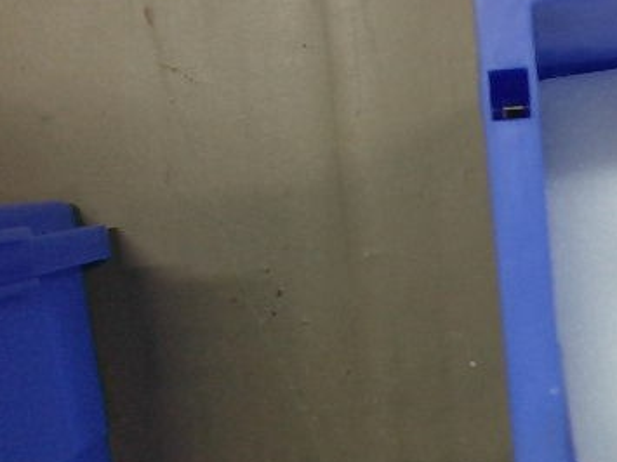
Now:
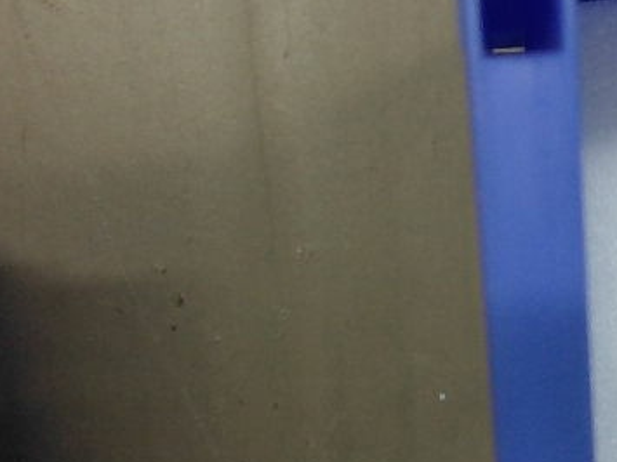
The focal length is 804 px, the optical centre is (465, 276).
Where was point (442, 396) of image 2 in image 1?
[472, 364]
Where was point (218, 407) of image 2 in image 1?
[304, 372]
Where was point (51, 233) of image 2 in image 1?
[185, 244]
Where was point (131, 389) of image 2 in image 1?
[240, 360]
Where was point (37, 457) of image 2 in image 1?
[169, 412]
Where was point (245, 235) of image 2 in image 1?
[327, 243]
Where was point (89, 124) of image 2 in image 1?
[215, 164]
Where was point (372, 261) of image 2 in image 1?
[419, 261]
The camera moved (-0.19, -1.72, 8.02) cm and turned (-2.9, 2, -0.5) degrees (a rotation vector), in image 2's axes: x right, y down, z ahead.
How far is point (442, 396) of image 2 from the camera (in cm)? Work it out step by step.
Same point in image 1: (472, 364)
Lens distortion: small
Without the rotation = (472, 364) rotated by (2.9, -2, 0.5) degrees = (443, 323)
Disparity in y = 323 - 396 = -73 px
Pixels from centre = 323 - 276 = 47 px
Depth = (focal length × move down - pixels from centre × move ahead) / disparity = (804 × (-1.72) - 47 × 8.02) / (-73) = (-1382.88 - 376.94) / (-73) = -1759.82 / (-73) = 24.1 cm
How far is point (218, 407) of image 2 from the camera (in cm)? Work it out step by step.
Same point in image 1: (304, 372)
Lens distortion: small
Without the rotation = (304, 372) rotated by (2.9, -2, 0.5) degrees = (275, 330)
Disparity in y = 330 - 407 = -77 px
Pixels from centre = 330 - 276 = 54 px
Depth = (focal length × move down - pixels from centre × move ahead) / disparity = (804 × (-1.72) - 54 × 8.02) / (-77) = (-1382.88 - 433.08) / (-77) = -1815.96 / (-77) = 23.6 cm
